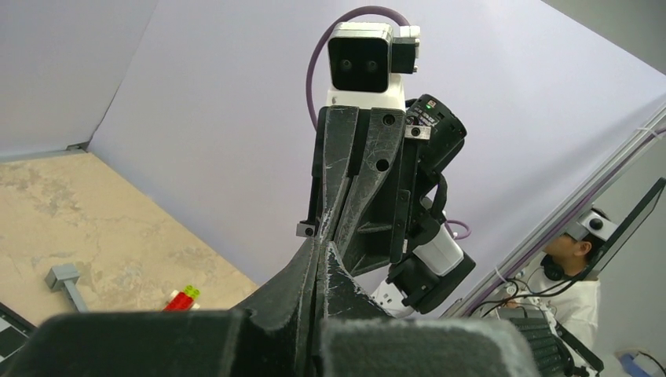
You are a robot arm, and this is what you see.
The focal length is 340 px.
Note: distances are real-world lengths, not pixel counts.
Q: distance between point column 284, row 312 and point column 599, row 112? Tell me briefly.
About 0.839 meters apart.
How far into the scene is point column 426, row 347, counting from the camera? Tell me briefly.
Approximately 0.032 meters.
Distance of point column 599, row 112 from the lens? Tell me briefly.
0.682 meters or so.
